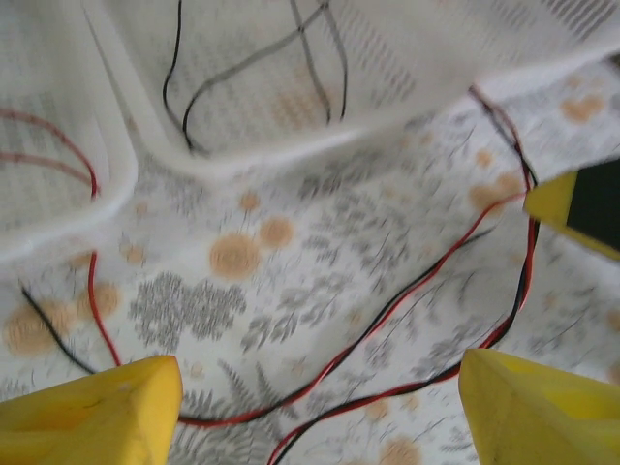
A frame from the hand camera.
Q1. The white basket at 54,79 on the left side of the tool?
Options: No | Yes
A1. Yes

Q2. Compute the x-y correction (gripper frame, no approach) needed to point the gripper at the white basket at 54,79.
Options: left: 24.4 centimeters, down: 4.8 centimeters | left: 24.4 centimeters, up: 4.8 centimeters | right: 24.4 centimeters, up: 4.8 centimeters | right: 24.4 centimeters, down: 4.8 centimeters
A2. left: 24.4 centimeters, up: 4.8 centimeters

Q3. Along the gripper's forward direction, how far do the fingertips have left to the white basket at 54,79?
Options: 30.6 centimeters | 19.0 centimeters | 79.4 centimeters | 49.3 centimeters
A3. 30.6 centimeters

